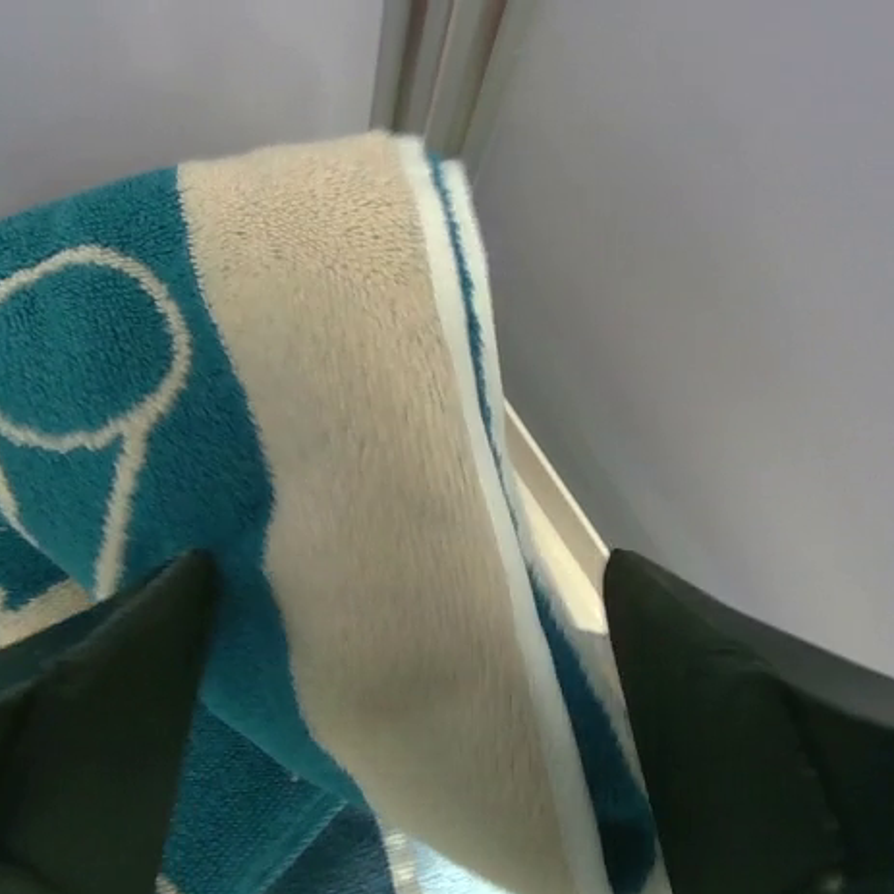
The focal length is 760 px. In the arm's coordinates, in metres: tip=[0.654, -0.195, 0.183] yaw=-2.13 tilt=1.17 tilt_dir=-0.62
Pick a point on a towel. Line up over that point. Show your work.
Towel: at (230, 358)
Going straight down, the gripper lands at: (408, 570)
Gap right in the image ≈ -0.034 m
Gap up in the image ≈ 0.034 m
Image right, in the arm's axes = (cos(yaw), sin(yaw)) = (cos(-2.13), sin(-2.13)) = (-0.531, -0.848)
Image up, in the arm's axes = (-sin(yaw), cos(yaw)) = (0.848, -0.531)
Move = gap right × image right + gap up × image up = -0.034 × (-0.531, -0.848) + 0.034 × (0.848, -0.531) = (0.047, 0.011) m
Target = tip + move = (0.654, -0.195) + (0.047, 0.011) = (0.701, -0.184) m
Length of the move = √(0.047² + 0.011²) = 0.048 m
Lined up before moving (within 0.02 m)? 0.048 ≥ 0.02, so no
